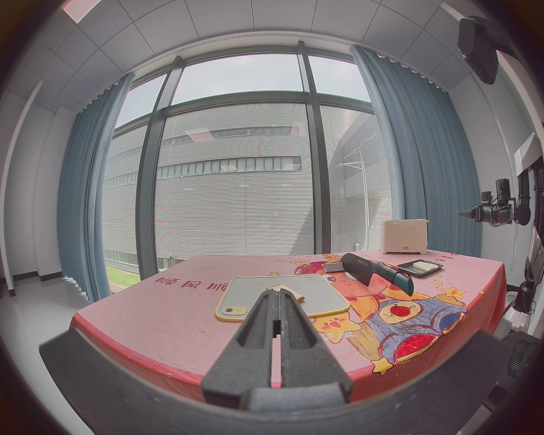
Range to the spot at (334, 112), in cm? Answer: roughly 108.3 centimetres
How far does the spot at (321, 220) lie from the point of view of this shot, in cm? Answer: roughly 95.9 centimetres
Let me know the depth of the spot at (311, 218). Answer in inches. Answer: roughly 43.3 inches
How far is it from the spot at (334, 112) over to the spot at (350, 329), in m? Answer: roughly 1.458 metres
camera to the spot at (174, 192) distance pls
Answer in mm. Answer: roughly 1091 millimetres
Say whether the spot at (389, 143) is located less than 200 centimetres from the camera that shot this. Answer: yes
